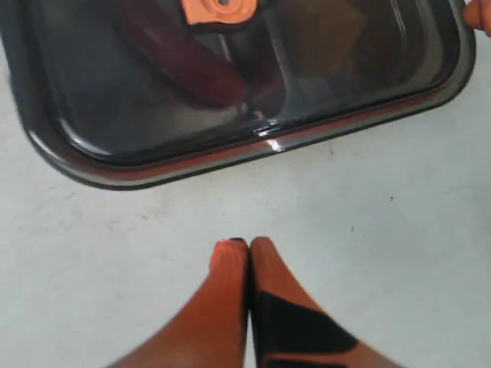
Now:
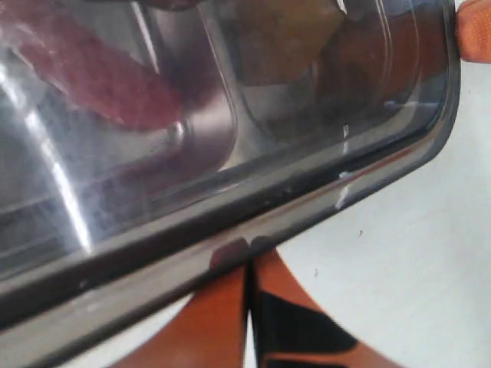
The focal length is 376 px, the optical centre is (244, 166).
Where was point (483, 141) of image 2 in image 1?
out of view
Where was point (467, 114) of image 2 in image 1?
[488, 104]
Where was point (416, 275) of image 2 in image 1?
[448, 240]
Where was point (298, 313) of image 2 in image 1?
on the gripper
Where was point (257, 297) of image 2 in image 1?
on the gripper
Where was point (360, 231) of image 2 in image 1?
[391, 198]
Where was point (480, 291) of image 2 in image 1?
out of view
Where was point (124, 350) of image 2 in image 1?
[204, 270]
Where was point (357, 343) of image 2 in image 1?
on the gripper
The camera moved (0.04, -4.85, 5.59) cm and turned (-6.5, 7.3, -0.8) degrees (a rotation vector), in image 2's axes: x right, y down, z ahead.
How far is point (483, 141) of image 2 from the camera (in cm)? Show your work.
Match in image 1: out of view, so can't triangulate
Depth ≈ 28.5 cm
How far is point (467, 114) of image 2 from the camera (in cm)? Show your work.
Match in image 1: (488, 104)
Lens distortion: small
Corrected for the turn = (488, 104) rotated by (6.5, -7.3, 0.8) degrees = (431, 68)
Disparity in y = 68 - 114 = -46 px
Pixels from centre = 68 - 166 = -98 px
Depth = (focal length * move down - pixels from centre * move ahead) / disparity = (376 * (-4.85) - (-98) * 5.59) / (-46) = (-1823.6 - (-547.82)) / (-46) = -1275.78 / (-46) = 27.7 cm
